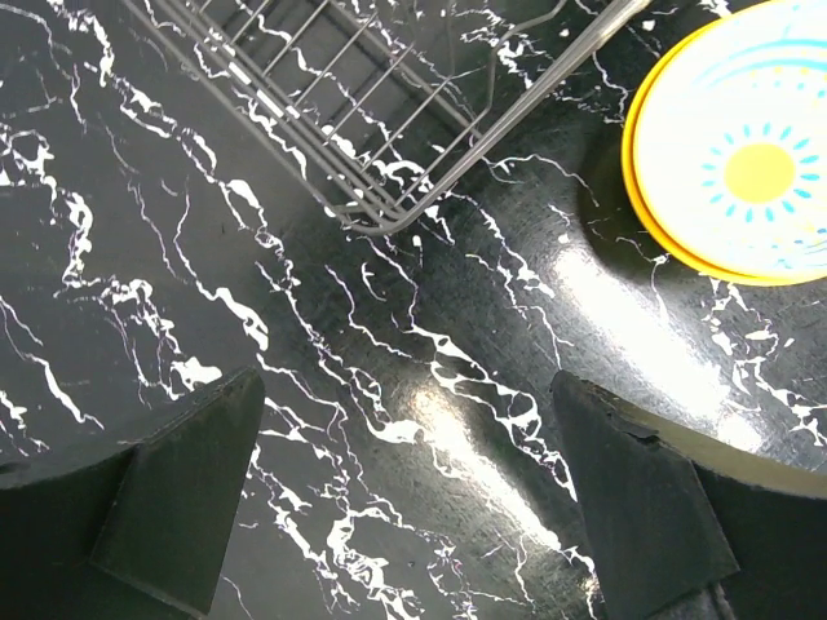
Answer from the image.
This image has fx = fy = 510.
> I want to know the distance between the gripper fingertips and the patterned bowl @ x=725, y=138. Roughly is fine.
approx. 22 cm
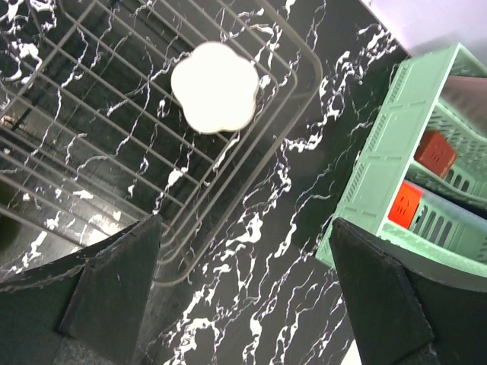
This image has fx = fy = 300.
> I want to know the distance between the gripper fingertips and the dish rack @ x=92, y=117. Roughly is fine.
approx. 25 cm
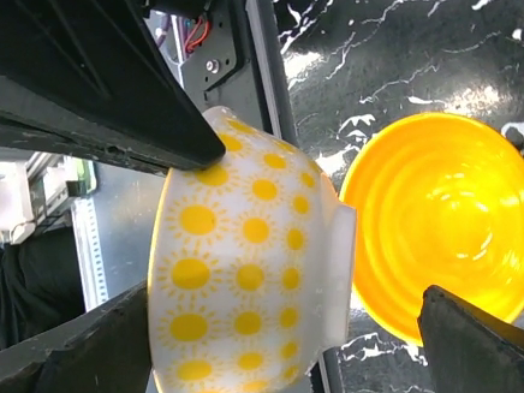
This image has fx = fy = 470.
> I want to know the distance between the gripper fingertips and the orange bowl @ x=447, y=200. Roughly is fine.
approx. 18 cm
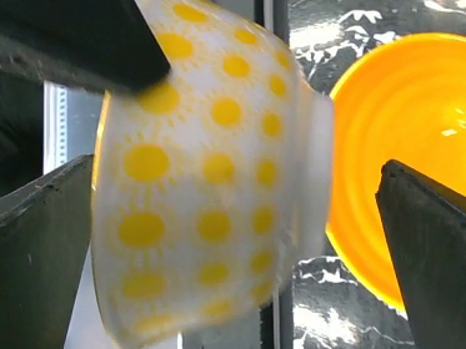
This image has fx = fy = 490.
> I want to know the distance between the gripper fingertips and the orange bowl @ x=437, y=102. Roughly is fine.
approx. 14 cm
